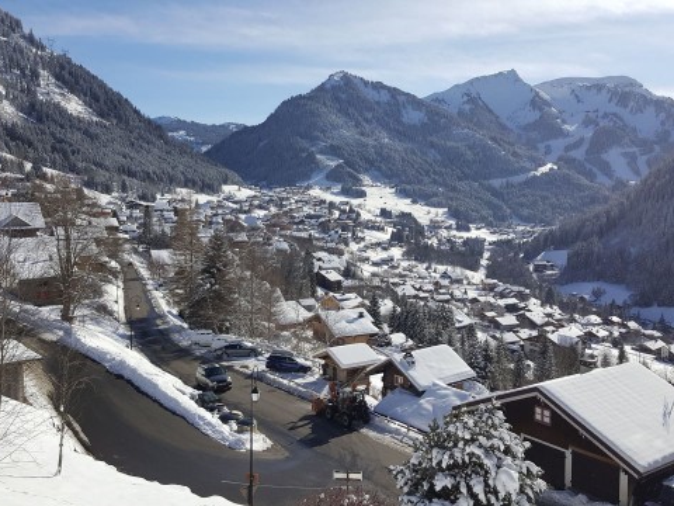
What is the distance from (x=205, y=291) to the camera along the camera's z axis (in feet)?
154

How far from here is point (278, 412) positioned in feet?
99.5

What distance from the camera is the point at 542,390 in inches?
1036

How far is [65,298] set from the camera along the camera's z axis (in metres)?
37.7

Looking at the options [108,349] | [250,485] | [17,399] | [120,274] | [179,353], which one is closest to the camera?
[250,485]

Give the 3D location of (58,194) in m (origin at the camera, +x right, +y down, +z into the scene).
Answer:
(-18.03, -3.77, 42.83)

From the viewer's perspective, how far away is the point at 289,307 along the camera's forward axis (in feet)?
214

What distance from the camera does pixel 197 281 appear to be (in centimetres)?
4765

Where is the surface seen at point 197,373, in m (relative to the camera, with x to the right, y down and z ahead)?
(-7.25, 6.25, 34.12)

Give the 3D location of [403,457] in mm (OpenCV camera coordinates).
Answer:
(2668, 8160, 25868)

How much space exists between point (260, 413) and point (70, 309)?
50.3 ft

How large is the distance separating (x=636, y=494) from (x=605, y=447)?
1928 millimetres

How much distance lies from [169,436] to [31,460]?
8.26 m

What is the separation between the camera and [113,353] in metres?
32.9

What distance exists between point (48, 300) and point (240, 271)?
1433cm

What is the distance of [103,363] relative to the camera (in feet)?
106

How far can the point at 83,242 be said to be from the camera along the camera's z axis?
39815mm

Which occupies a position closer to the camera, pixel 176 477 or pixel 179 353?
pixel 176 477

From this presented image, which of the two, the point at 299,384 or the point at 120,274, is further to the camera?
the point at 120,274

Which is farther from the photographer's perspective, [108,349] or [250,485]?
[108,349]

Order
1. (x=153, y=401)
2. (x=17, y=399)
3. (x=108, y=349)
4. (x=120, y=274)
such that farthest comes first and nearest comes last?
(x=120, y=274) > (x=108, y=349) > (x=153, y=401) > (x=17, y=399)

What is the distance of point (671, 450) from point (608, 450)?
2.61 m

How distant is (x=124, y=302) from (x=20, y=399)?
32702 millimetres
